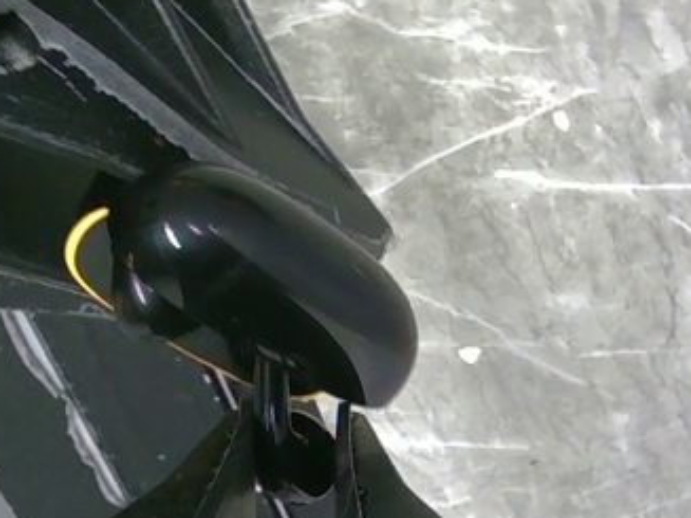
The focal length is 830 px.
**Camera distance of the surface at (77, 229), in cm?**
12.6 cm

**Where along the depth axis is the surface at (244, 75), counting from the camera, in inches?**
6.0 in

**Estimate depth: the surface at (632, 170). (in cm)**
34.5 cm

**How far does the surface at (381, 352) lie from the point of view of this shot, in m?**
0.121 m

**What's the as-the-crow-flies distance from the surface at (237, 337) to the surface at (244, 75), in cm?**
5.3 cm

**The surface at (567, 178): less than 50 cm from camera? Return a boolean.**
true

